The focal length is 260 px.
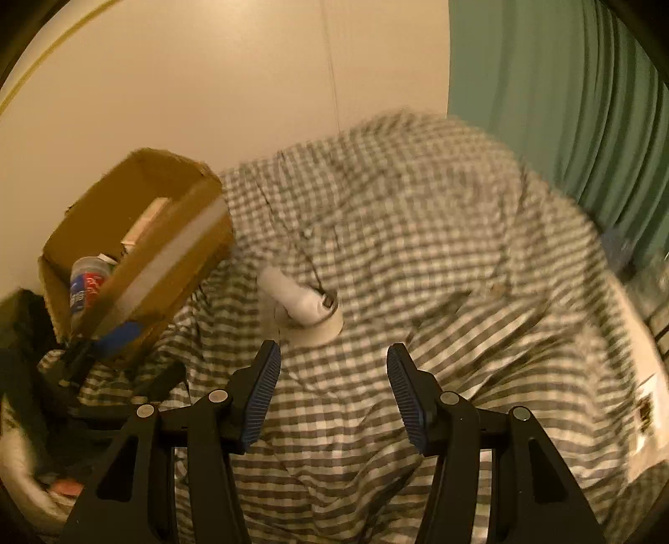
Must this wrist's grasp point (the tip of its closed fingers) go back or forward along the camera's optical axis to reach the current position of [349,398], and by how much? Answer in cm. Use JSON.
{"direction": "forward", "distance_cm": 14.8}

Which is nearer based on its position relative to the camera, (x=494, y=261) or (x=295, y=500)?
(x=295, y=500)

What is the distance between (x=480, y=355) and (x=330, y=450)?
0.628 ft

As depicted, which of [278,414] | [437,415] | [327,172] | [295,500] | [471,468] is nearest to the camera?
[471,468]

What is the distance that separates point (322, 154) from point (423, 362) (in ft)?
1.147

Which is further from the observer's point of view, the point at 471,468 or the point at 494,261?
the point at 494,261

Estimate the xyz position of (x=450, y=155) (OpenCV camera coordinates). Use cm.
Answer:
(19.3, -20.5, 35.2)

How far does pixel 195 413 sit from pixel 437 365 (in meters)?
0.252

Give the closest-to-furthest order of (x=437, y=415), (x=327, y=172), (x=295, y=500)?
(x=437, y=415)
(x=295, y=500)
(x=327, y=172)

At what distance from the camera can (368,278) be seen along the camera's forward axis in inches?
12.82

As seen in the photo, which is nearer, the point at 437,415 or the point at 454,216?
the point at 437,415

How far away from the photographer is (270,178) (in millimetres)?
414

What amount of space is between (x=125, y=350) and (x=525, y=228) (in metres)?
0.600

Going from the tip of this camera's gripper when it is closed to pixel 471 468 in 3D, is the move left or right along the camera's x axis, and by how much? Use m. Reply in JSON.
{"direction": "right", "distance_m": 0.033}

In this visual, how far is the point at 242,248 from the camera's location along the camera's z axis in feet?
1.314

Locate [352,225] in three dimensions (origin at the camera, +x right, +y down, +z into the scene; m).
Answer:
(0.027, -0.077, 0.349)

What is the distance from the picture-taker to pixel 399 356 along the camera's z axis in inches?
3.88

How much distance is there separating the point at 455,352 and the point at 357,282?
15.0 cm

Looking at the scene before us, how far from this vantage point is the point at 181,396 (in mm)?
260

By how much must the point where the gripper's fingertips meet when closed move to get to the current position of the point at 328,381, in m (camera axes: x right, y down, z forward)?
(-0.006, 0.081, 0.157)

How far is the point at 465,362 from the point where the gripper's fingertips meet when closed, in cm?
18.6

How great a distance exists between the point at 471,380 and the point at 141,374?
1.330 ft

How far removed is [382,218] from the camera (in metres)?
0.344

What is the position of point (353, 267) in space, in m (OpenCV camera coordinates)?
(0.027, -0.018, 0.335)

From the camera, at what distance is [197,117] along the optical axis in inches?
14.60

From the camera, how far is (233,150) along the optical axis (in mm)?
464

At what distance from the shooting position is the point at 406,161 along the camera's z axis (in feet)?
1.175
